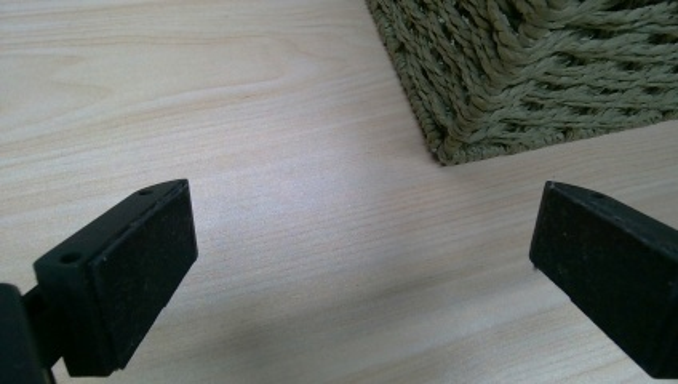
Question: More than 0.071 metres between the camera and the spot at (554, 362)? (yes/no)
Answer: yes

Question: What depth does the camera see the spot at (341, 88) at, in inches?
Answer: Its depth is about 6.3 inches.

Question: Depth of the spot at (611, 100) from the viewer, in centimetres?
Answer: Somewhere near 13.2 centimetres.

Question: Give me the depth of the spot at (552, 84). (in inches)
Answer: Approximately 4.5 inches.

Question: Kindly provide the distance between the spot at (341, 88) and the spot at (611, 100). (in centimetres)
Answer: 10.8 centimetres

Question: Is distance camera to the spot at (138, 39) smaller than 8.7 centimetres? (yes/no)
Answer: no

